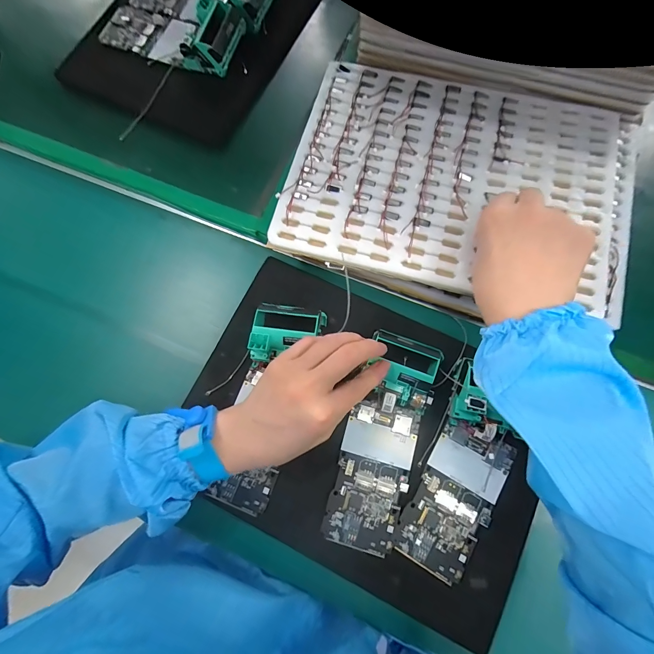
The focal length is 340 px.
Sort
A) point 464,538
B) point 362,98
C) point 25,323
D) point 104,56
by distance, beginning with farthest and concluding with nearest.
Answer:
point 25,323 → point 104,56 → point 362,98 → point 464,538

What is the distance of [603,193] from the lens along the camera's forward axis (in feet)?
1.06

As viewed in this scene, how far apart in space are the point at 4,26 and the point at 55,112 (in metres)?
0.12

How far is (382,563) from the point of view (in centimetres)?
30.1

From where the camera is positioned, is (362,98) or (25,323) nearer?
(362,98)

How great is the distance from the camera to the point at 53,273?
2.761 feet

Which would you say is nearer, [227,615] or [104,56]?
[227,615]

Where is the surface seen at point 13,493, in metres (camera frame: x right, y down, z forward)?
(-0.225, 0.120, 0.242)

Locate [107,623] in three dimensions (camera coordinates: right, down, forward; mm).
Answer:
(-136, 183, 208)

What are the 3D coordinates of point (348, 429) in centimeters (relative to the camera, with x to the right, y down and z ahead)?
(2.1, 10.0, 32.7)

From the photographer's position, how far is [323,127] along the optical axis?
352mm

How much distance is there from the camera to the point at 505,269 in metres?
0.24

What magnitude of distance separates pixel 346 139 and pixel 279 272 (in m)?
0.15

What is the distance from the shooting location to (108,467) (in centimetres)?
24.8

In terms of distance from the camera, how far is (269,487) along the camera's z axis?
0.32 meters

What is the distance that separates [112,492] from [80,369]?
1046 millimetres

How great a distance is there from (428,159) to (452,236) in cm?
8.6

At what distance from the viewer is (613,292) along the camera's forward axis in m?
0.32

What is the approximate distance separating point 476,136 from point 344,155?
137mm

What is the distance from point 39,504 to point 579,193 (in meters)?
0.52

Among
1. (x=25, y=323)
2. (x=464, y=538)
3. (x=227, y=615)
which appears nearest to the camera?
(x=227, y=615)

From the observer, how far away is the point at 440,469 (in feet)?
1.04

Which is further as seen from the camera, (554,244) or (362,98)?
(362,98)
